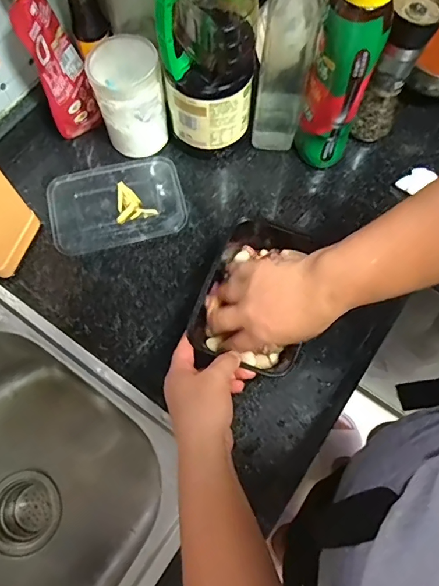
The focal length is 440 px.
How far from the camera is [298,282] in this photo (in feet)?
1.239

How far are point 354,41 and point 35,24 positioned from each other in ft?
1.116

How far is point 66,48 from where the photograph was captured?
54.8 cm

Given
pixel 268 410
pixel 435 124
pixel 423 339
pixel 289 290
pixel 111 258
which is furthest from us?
pixel 423 339

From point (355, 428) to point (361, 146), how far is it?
84.1 cm

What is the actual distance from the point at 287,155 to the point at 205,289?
0.814 feet

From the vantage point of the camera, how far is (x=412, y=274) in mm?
333

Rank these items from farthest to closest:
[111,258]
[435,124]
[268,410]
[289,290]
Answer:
[435,124]
[111,258]
[268,410]
[289,290]

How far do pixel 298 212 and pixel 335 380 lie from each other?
222mm

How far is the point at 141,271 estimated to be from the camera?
1.792 ft

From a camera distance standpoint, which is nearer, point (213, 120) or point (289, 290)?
point (289, 290)

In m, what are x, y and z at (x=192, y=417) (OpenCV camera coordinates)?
(-0.022, 0.101, 0.359)

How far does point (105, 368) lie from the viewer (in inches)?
19.73

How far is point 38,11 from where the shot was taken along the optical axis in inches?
19.11

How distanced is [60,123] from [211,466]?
1.530 ft

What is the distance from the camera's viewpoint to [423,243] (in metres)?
0.320

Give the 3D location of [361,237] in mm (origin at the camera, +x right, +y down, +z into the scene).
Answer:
(110, -43, 343)

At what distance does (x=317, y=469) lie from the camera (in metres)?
1.122

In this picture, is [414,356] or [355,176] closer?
[355,176]

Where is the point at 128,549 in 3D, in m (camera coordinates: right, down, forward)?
(-0.124, 0.348, 0.603)

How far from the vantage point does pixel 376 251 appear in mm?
337

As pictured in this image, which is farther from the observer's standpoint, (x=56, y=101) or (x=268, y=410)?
(x=56, y=101)

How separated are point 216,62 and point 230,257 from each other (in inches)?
8.33
